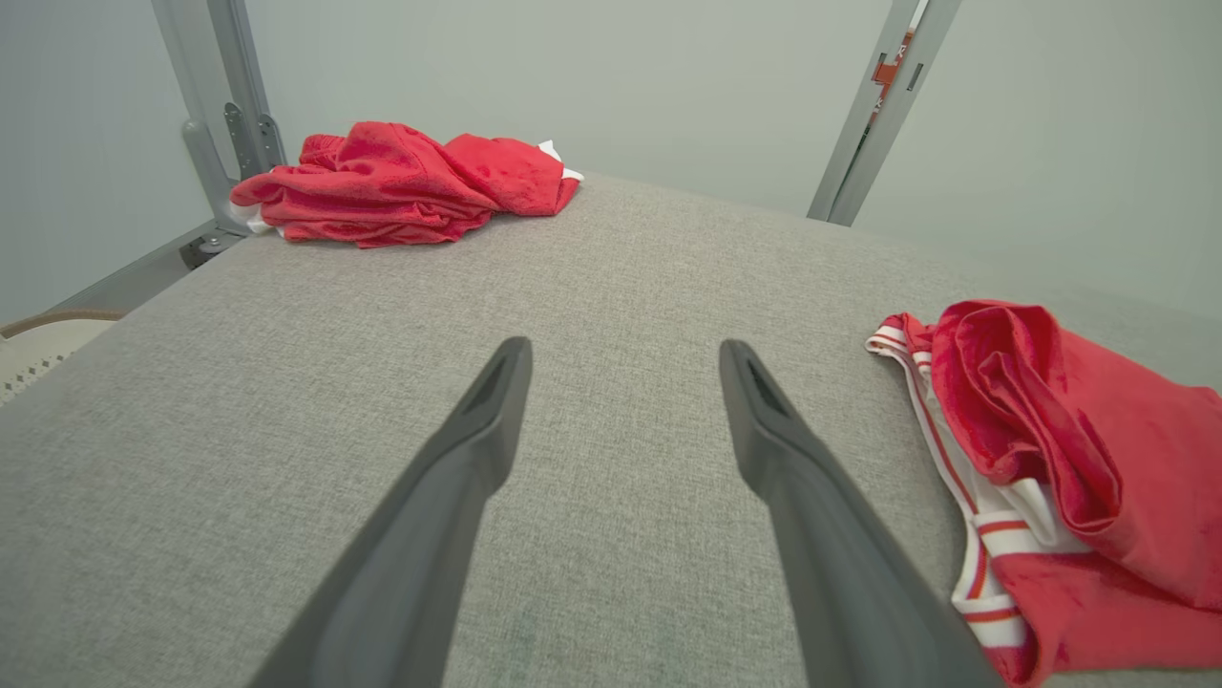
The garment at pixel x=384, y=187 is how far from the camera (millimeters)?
approximately 276 millimeters
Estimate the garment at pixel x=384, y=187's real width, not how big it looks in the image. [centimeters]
approximately 7.6 centimeters
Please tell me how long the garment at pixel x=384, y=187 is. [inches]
approximately 9.5 inches
